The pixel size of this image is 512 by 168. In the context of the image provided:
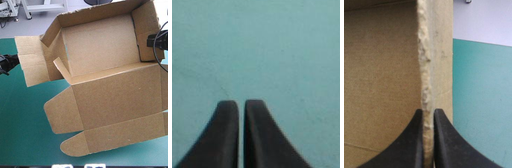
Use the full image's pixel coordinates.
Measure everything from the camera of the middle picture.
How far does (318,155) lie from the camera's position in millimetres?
426

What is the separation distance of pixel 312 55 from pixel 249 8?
0.347ft

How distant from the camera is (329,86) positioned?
480 mm

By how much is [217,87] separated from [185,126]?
0.06 meters

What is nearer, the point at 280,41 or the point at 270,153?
the point at 270,153

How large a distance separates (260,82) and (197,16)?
0.376 feet

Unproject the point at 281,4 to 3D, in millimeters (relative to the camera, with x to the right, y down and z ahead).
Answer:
(37, -115, 524)

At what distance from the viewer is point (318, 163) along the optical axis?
41.9cm

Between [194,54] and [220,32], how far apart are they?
5.0cm

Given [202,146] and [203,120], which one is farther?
[203,120]

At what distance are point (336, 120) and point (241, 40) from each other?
5.88 inches

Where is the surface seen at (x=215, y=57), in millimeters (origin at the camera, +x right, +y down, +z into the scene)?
(-48, -31, 437)

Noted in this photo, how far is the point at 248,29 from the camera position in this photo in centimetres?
47.7

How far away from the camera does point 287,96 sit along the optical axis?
449 millimetres

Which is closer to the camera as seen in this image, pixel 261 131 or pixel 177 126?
pixel 261 131

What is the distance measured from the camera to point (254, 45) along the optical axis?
46.8 cm

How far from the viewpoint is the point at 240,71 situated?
1.444 ft

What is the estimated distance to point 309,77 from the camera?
47.6 cm

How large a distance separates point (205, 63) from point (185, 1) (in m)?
0.09

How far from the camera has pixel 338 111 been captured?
46.4 centimetres

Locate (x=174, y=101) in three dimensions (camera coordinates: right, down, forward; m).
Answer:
(-0.085, 0.019, 0.391)
